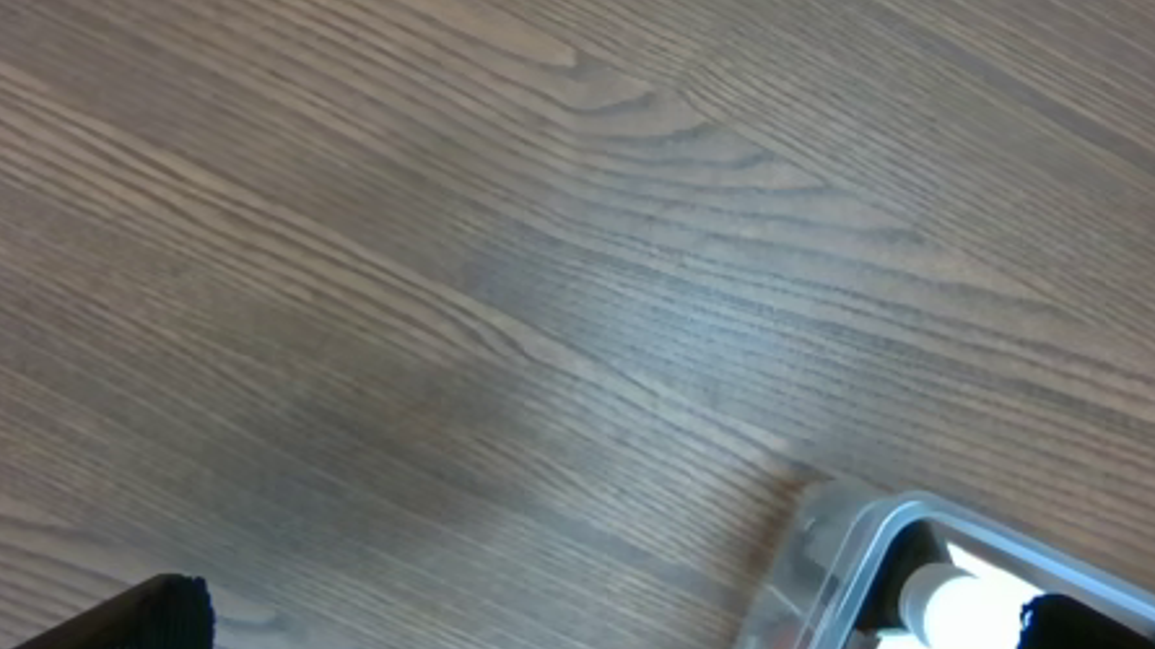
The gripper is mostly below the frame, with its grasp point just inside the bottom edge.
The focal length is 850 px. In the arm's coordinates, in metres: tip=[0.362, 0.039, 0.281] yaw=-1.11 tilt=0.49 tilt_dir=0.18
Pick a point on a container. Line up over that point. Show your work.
Container: at (829, 528)
Where the gripper would land: (514, 409)
Error right in the image ≈ 0.148 m
Error up in the image ≈ -0.057 m
Image right, in the arm's axes = (cos(yaw), sin(yaw)) = (cos(-1.11), sin(-1.11)) = (0.445, -0.896)
Image up, in the arm's axes = (-sin(yaw), cos(yaw)) = (0.896, 0.445)
Move = error right × image right + error up × image up = 0.148 × (0.445, -0.896) + (-0.057) × (0.896, 0.445) = (0.015, -0.158) m
Goal = tip + move = (0.362, 0.039) + (0.015, -0.158) = (0.377, -0.119) m
Distance to move = √(0.015² + (-0.158)²) = 0.159 m
Lined up already (within 0.02 m)? 0.159 ≥ 0.02, so no
